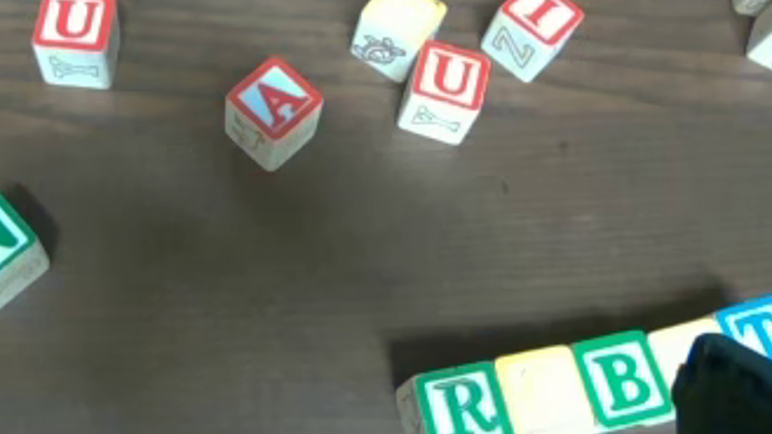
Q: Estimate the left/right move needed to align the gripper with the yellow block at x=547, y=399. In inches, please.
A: right by 3.5 in
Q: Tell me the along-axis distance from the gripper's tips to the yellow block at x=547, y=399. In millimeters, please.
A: about 122 mm
